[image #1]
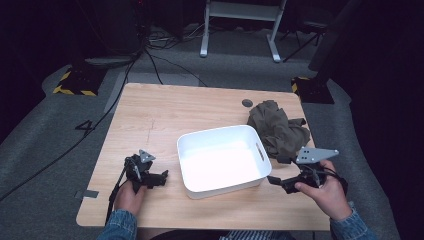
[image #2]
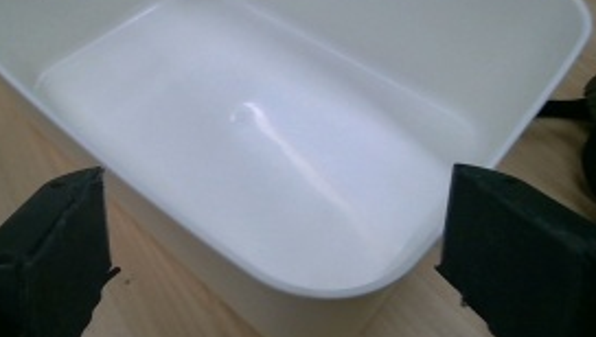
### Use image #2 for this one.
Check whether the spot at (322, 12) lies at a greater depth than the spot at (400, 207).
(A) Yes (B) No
A

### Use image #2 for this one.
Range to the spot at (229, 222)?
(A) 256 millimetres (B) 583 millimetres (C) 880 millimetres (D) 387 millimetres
A

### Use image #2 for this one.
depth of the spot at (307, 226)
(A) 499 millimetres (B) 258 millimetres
B

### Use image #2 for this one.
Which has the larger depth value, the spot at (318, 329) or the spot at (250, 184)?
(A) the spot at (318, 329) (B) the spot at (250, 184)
B

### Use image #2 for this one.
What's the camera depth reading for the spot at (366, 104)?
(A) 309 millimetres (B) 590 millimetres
A

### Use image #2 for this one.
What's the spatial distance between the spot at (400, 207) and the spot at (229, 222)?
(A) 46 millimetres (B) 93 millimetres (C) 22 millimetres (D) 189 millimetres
B

